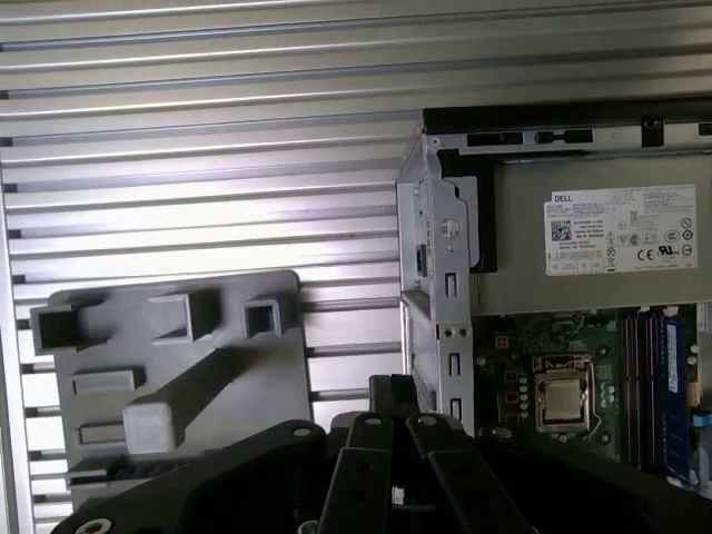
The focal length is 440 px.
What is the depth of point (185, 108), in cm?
37.1
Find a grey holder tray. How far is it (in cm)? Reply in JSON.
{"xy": [135, 373], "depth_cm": 37.4}
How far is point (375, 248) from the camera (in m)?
0.375
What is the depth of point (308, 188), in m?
0.373
